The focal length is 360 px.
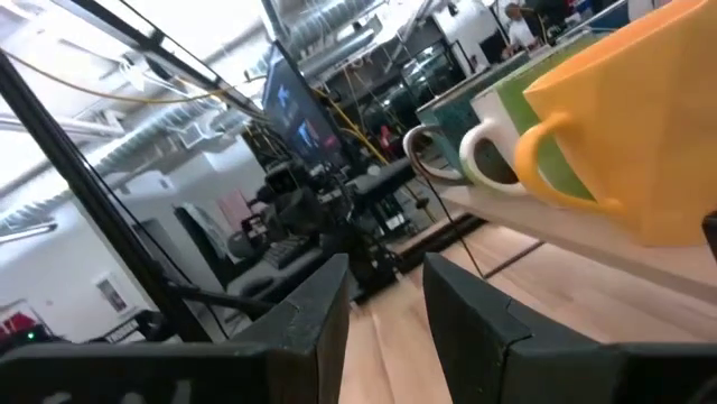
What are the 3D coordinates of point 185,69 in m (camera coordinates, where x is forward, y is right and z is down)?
(2.722, -1.282, -1.007)

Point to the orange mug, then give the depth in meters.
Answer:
[649,146], 0.159 meters

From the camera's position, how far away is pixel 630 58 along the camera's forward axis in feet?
0.49

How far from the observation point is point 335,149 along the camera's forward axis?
1.11 meters

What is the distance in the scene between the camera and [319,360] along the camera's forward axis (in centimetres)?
6.3

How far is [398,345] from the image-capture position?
0.52m

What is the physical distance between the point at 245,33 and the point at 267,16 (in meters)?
0.38

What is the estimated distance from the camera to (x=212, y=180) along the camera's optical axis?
490.5 cm

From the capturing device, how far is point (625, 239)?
198 millimetres

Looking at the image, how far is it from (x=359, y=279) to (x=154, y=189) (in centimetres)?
484.1

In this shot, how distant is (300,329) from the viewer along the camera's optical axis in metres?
0.06

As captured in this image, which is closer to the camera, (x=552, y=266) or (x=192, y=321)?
(x=552, y=266)

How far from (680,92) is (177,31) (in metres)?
4.29

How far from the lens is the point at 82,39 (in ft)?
10.33

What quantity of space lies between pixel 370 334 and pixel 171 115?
4992 mm

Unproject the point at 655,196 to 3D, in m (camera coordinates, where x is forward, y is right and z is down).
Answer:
(0.167, 0.139, -0.003)

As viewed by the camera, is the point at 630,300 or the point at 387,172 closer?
the point at 630,300

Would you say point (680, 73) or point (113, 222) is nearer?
point (680, 73)
